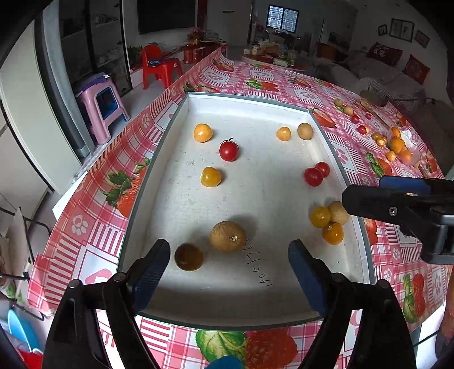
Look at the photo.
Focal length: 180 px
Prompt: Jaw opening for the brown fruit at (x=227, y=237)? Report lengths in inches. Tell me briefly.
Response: A gripper closing on the brown fruit at (x=227, y=237) needs an opening of about 1 inch.

